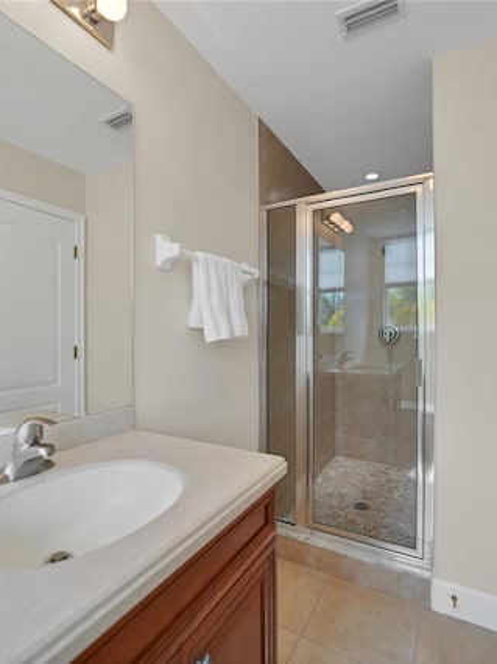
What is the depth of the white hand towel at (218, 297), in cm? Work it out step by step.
Edge pixels: (206, 252), (215, 342)
Actual size: about 37.6 cm
Size in the image = sqrt((215 - 206)^2 + (342 - 252)^2) = 90 px
Focal length: about 370 px
Distance from the camera = focal length * actual size / size in the image = 370 * 37.6 / 90 = 154.6 cm
